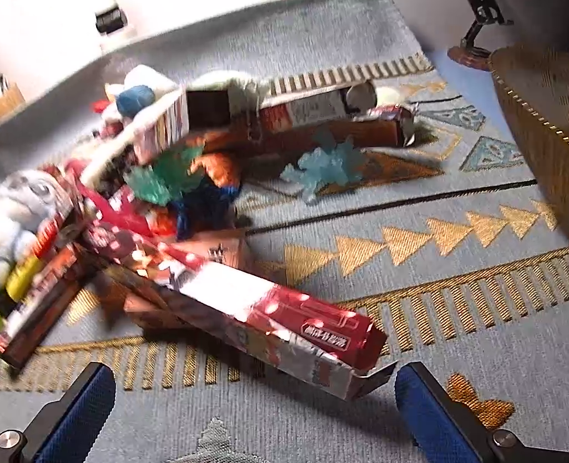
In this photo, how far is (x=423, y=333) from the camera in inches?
5.27

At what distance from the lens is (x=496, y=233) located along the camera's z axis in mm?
165

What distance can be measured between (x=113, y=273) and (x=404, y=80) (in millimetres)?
318

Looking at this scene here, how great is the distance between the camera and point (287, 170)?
8.07 inches

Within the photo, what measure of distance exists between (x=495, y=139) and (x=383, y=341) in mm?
214

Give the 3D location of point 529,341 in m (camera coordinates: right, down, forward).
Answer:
(0.112, 0.045, 0.119)

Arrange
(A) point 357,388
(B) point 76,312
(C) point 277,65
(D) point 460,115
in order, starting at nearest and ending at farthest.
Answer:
(A) point 357,388
(B) point 76,312
(D) point 460,115
(C) point 277,65

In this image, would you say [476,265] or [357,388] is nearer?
[357,388]

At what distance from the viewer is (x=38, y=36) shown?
1.061ft

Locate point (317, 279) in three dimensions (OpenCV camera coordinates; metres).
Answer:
(0.016, 0.023, 0.164)

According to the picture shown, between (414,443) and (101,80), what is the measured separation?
410 mm

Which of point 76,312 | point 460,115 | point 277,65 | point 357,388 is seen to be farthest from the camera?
point 277,65

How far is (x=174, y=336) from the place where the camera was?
153mm

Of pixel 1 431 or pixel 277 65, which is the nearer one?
pixel 1 431

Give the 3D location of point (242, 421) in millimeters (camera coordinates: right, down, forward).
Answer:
(-16, 75, 119)

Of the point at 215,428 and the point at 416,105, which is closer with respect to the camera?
the point at 215,428

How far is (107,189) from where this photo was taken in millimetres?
221

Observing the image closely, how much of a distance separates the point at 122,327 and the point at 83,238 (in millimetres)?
52

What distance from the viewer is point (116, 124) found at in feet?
0.984

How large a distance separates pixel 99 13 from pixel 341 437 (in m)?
0.416

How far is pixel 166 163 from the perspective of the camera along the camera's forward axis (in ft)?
0.551

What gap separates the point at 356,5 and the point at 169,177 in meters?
0.310

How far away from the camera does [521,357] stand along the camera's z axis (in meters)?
0.115
